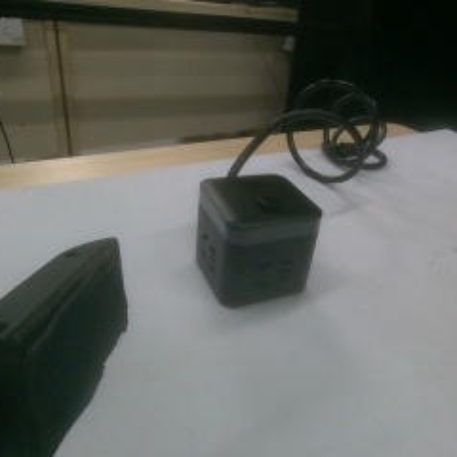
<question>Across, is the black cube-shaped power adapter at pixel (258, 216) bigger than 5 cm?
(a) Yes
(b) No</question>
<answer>a</answer>
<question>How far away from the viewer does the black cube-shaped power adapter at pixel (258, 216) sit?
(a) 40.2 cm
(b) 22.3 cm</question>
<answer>b</answer>
